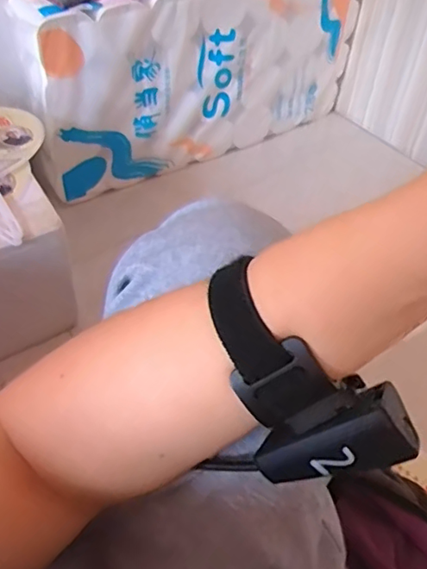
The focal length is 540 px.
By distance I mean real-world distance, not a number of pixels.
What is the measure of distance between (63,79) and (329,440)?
69.1cm

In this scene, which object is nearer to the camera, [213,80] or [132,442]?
[132,442]

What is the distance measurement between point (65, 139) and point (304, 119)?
20.46 inches

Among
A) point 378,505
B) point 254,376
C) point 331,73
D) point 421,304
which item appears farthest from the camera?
point 331,73

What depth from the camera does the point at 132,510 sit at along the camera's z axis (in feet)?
1.017

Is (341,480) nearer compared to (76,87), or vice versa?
(341,480)

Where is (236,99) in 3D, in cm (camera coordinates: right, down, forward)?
(4.3, -34.4, 98.3)

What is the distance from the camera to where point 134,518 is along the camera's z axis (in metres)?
0.310

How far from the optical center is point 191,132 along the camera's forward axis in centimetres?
97.7

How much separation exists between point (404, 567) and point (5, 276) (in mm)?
528

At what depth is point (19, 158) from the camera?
685 millimetres

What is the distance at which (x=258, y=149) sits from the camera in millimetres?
1097

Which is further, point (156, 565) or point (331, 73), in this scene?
point (331, 73)

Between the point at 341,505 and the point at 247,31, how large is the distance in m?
0.727

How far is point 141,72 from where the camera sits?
832mm

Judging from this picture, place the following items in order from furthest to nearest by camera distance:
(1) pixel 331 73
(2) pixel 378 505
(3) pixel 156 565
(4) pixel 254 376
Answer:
(1) pixel 331 73 > (2) pixel 378 505 > (3) pixel 156 565 > (4) pixel 254 376

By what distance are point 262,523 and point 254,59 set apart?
0.822m

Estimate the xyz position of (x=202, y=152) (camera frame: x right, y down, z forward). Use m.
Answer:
(-0.022, -0.255, 1.020)

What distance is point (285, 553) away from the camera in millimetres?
332

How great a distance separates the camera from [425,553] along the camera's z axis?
583 mm

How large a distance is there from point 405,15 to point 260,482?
93.5 centimetres

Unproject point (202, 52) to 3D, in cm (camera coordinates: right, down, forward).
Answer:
(-1.9, -39.0, 87.8)

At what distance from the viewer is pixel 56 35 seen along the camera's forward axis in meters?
0.713
